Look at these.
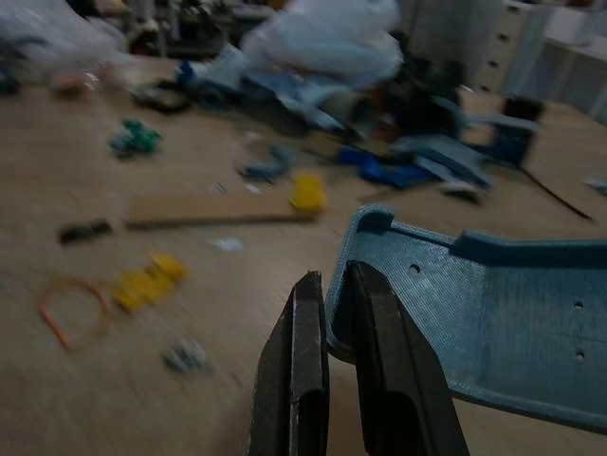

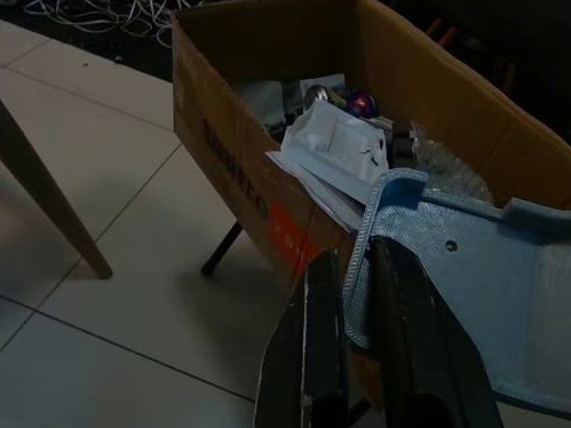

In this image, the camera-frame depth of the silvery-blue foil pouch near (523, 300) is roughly 5 inches.
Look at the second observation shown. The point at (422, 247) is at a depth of 5 inches.
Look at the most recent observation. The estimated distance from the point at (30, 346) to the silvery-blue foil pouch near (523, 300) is 38 inches.
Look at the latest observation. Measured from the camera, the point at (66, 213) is 34 inches away.
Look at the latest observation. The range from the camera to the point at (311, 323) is 3 inches.
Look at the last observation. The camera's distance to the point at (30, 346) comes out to 35 inches.
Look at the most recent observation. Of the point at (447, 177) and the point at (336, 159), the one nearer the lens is the point at (336, 159).
